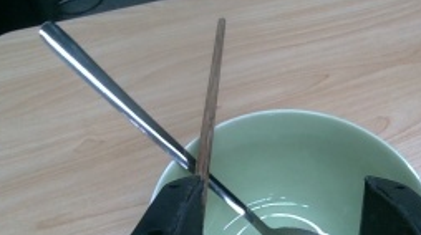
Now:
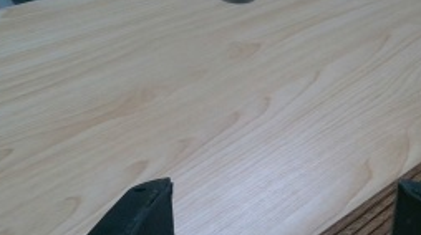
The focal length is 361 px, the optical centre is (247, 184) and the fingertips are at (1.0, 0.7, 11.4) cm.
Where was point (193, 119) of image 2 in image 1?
out of view
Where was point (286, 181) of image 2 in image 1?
out of view
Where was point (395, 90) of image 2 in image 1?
out of view
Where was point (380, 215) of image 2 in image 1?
out of view
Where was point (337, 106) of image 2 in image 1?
out of view
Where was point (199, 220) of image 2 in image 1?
out of view
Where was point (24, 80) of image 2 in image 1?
[327, 26]
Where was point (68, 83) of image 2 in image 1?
[363, 32]
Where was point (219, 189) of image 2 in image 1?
out of view
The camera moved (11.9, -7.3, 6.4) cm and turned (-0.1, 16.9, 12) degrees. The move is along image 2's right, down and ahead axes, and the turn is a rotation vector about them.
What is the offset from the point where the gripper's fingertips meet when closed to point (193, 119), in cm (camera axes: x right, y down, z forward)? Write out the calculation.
In image 1: out of view, so can't triangulate
Estimated depth ≈ 27.9 cm
Right of the camera = (x - centre x) * depth / focal length = (193 - 247) * 27.9 / 361 = -4.2 cm
Down from the camera = (y - centre y) * depth / focal length = (119 - 184) * 27.9 / 361 = -5.0 cm
From the fingertips = (right, down, depth) - fingertips = (-4.2, -5.0, 27.9) - (1.0, 0.7, 11.4) = (-5.2, -5.7, 16.5) cm
Is that point where the fingertips would close? no
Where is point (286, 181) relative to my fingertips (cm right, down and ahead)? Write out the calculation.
In image 1: out of view, so can't triangulate
Estimated depth ≈ 25.4 cm
Right of the camera = (x - centre x) * depth / focal length = (286 - 247) * 25.4 / 361 = 2.7 cm
Down from the camera = (y - centre y) * depth / focal length = (181 - 184) * 25.4 / 361 = -0.2 cm
From the fingertips = (right, down, depth) - fingertips = (2.7, -0.2, 25.4) - (1.0, 0.7, 11.4) = (1.7, -0.9, 14.0) cm
Is that point where the fingertips would close? no
